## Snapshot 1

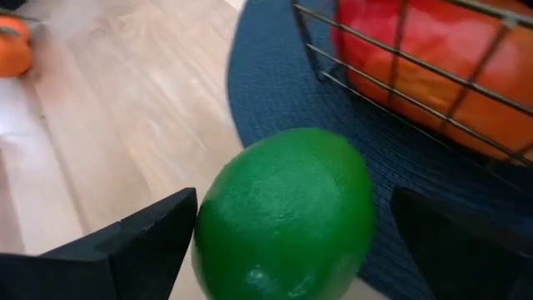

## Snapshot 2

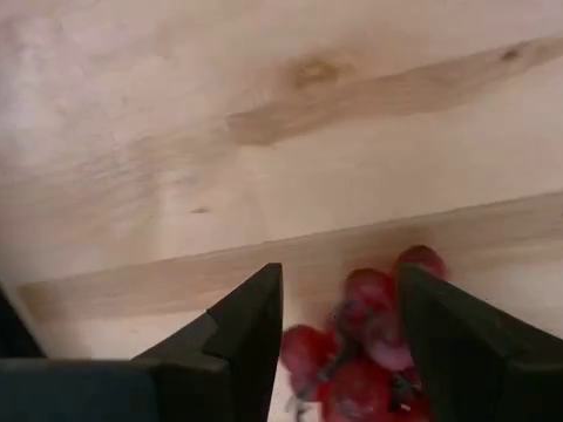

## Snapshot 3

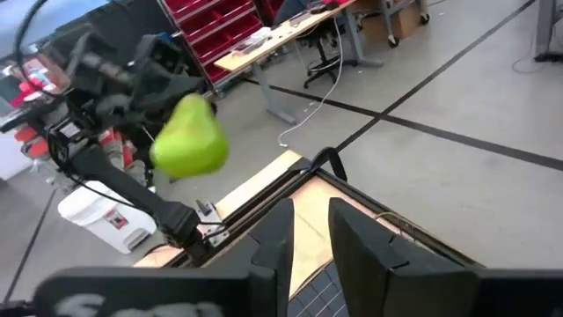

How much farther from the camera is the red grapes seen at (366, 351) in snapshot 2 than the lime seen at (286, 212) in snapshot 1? 3.8 cm
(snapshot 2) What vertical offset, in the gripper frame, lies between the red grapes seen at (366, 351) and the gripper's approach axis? down 2.7 cm
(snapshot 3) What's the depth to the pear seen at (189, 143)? 27.6 cm
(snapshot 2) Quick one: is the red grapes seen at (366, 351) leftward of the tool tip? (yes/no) no
